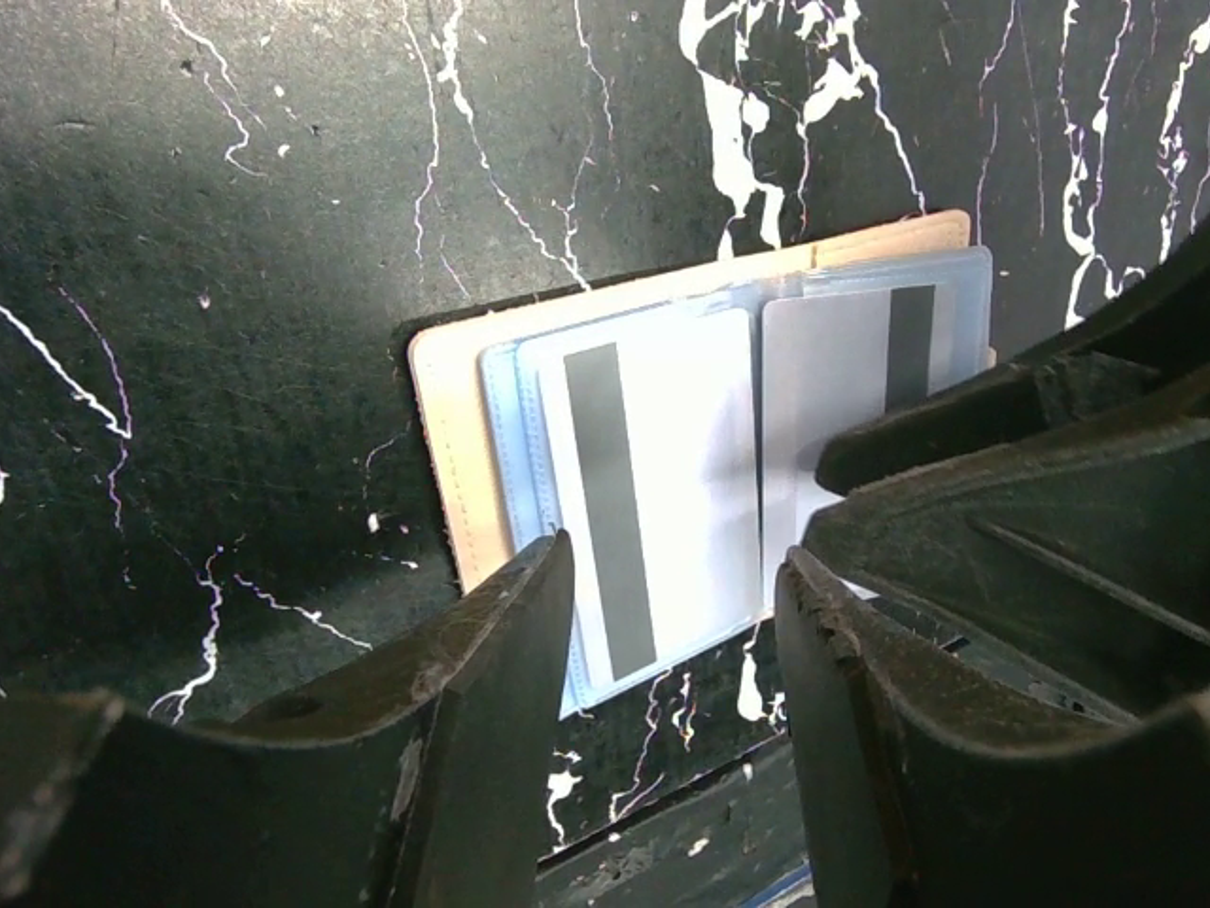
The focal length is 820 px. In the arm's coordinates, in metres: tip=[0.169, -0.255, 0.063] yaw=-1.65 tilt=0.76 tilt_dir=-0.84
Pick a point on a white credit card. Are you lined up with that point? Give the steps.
White credit card: at (647, 388)
Going straight down, the gripper lands at: (561, 483)
Gap right in the image ≈ 0.022 m
Gap up in the image ≈ 0.019 m
Image right, in the arm's axes = (cos(yaw), sin(yaw)) = (cos(-1.65), sin(-1.65)) = (-0.079, -0.997)
Image up, in the arm's axes = (-sin(yaw), cos(yaw)) = (0.997, -0.079)
Move = gap right × image right + gap up × image up = 0.022 × (-0.079, -0.997) + 0.019 × (0.997, -0.079) = (0.017, -0.023) m
Goal = tip + move = (0.169, -0.255) + (0.017, -0.023) = (0.186, -0.278) m
Length of the move = √(0.017² + (-0.023)²) = 0.029 m
Lined up (within 0.02 m)? 0.029 ≥ 0.02, so no
